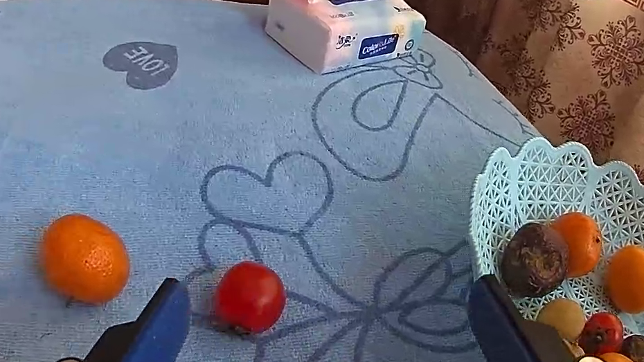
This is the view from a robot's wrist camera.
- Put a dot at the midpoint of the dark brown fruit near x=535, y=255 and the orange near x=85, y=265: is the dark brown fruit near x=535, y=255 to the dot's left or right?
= right
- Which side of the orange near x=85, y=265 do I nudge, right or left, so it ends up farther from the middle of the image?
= right
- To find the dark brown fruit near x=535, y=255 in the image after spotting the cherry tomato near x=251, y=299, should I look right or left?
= right
